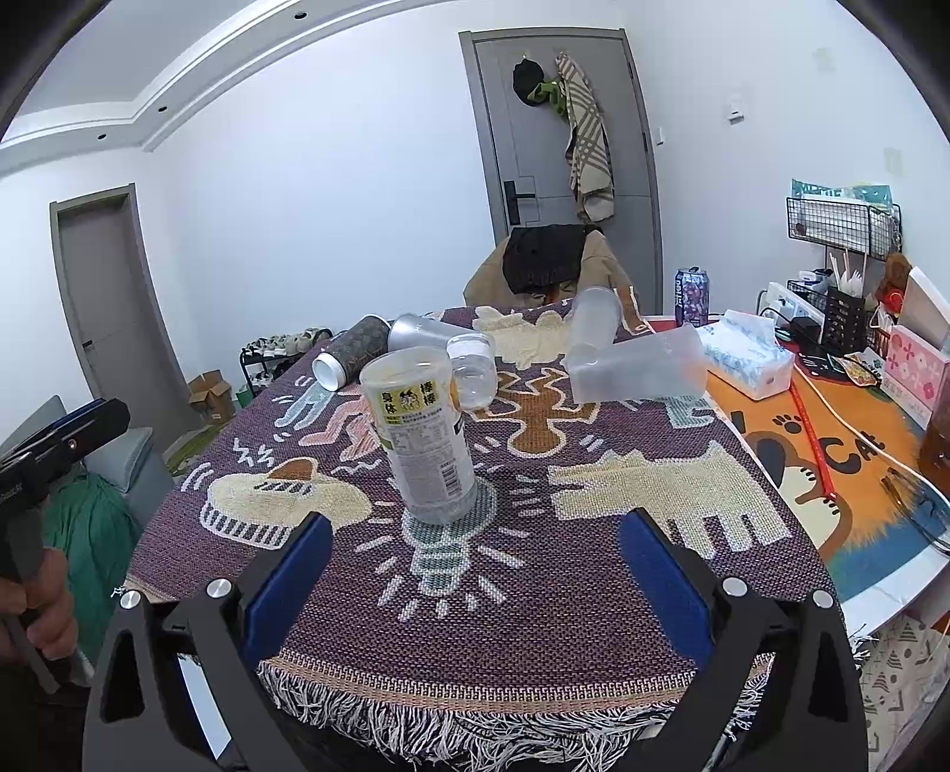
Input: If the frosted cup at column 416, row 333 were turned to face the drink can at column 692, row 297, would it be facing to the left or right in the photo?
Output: right
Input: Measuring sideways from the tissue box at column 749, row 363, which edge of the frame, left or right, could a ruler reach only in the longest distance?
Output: left
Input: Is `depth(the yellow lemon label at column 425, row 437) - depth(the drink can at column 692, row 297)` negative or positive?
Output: negative
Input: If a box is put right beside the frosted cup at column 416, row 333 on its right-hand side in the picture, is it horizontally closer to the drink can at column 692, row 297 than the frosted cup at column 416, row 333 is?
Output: yes
